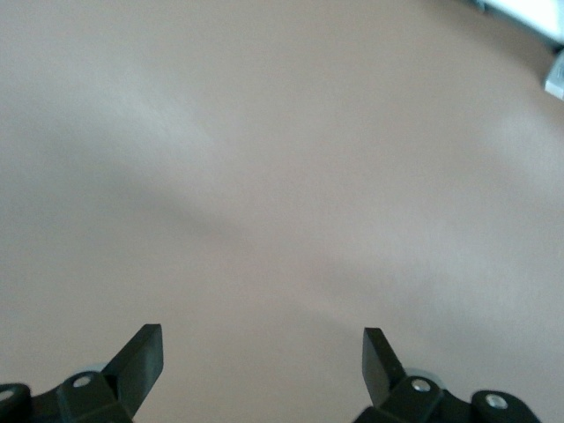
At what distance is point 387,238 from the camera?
376mm

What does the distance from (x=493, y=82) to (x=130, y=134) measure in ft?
1.311

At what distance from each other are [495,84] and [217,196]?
326mm

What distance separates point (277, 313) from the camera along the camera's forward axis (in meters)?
0.381

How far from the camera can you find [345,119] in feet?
1.216

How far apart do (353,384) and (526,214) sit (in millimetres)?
269

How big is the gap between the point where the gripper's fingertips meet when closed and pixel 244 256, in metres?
0.218

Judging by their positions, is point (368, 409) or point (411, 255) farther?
point (411, 255)

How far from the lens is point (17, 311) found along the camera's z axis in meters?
0.383

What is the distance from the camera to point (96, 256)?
380 millimetres

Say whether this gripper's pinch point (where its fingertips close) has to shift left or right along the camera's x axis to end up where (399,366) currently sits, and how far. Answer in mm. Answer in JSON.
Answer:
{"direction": "right", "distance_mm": 50}

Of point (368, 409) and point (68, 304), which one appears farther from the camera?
point (68, 304)

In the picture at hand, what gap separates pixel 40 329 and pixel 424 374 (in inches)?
17.15

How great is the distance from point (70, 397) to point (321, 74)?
0.355m

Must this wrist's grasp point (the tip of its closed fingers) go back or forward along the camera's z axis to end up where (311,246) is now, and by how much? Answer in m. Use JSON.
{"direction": "forward", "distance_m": 0.213}

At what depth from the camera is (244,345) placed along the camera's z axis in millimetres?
382

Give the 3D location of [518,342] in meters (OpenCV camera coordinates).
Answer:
(0.263, 0.143, 0.380)

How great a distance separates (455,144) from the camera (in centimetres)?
37.0

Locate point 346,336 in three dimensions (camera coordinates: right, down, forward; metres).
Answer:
(0.069, 0.135, 0.381)

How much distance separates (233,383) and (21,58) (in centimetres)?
42.9

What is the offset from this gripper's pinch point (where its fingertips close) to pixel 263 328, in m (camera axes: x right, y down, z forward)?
(-0.013, 0.064, 0.217)

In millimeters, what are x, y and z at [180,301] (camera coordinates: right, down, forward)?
(-117, 97, 381)

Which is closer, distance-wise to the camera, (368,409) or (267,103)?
(368,409)

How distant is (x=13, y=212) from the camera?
38.0 cm

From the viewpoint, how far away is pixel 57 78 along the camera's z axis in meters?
0.373
